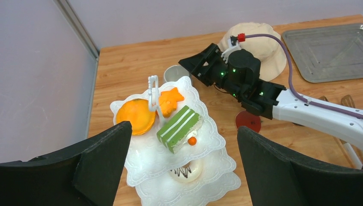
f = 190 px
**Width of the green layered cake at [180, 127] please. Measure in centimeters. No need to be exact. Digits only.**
3

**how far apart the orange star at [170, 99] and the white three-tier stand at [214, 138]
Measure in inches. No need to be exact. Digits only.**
4

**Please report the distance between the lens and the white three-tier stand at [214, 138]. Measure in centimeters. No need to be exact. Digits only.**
28

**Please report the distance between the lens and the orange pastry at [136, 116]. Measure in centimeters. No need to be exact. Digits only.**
28

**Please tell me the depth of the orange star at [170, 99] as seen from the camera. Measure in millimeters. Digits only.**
302

